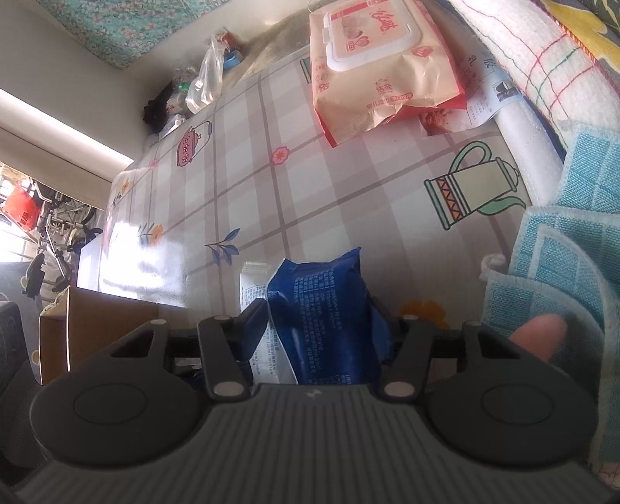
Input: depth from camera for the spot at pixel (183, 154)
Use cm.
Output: 33 cm from the camera.
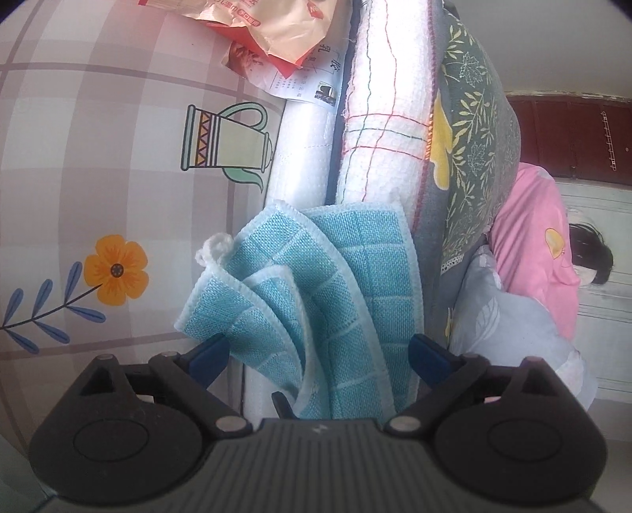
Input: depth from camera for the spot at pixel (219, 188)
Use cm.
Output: 16 cm from the camera.
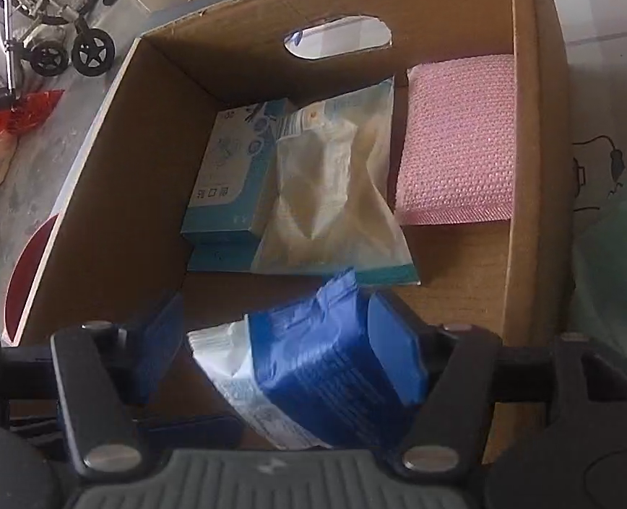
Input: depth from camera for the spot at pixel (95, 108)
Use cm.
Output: 168 cm from the camera.
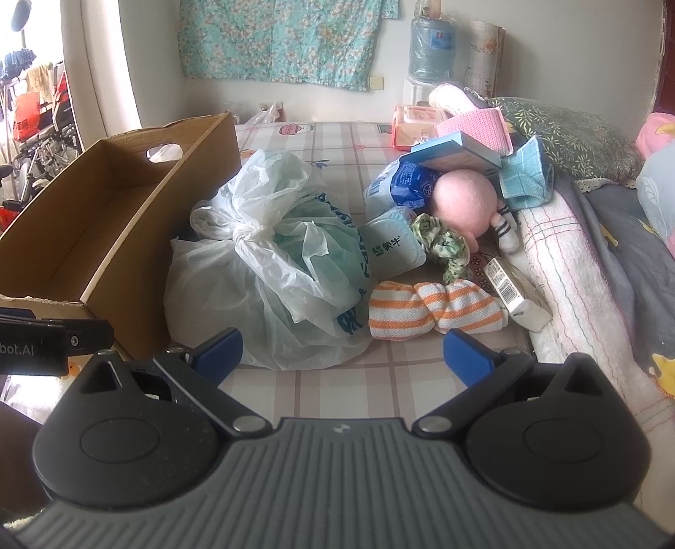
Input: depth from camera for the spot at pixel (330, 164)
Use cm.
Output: 54 cm from the camera.
